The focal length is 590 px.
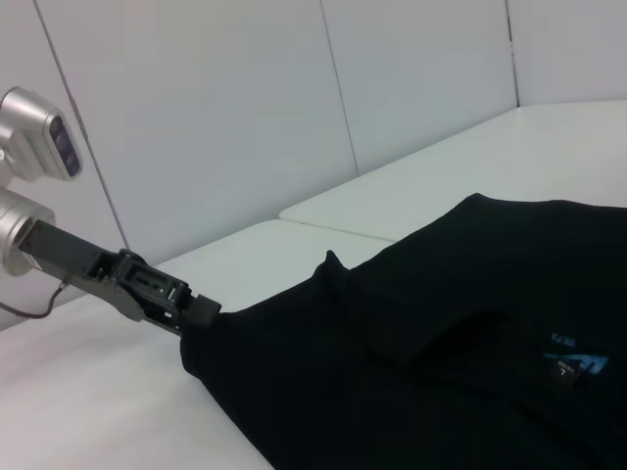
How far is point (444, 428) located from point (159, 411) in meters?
0.223

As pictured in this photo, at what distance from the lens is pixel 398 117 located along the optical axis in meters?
1.005

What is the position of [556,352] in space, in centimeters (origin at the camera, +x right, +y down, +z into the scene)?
(15.5, 7.6, 39.0)

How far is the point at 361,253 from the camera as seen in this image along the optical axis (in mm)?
651

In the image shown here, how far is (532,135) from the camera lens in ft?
3.110

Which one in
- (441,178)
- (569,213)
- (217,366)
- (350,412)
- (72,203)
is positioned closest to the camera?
(350,412)

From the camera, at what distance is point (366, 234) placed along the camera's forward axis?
2.300 feet

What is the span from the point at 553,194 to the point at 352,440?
17.13 inches

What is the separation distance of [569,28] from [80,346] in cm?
91.2

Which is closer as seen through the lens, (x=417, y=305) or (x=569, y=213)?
(x=417, y=305)

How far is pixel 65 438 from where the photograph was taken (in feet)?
1.484

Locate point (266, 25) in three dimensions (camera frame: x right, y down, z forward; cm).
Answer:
(-7.4, -29.5, 83.8)

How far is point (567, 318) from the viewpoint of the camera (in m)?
0.425

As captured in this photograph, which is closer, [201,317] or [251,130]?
[201,317]

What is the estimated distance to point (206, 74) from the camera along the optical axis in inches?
31.49

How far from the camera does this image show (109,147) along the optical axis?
0.744 metres

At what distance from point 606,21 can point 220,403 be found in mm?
891

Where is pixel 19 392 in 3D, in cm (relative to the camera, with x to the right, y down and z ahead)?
(-27.1, 14.1, 54.1)

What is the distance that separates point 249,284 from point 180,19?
1.210ft

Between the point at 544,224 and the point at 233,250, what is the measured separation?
1.251ft

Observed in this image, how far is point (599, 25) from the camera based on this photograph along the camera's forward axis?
3.215 feet

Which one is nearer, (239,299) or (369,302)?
(369,302)

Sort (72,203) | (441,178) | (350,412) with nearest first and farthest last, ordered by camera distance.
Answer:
(350,412), (72,203), (441,178)
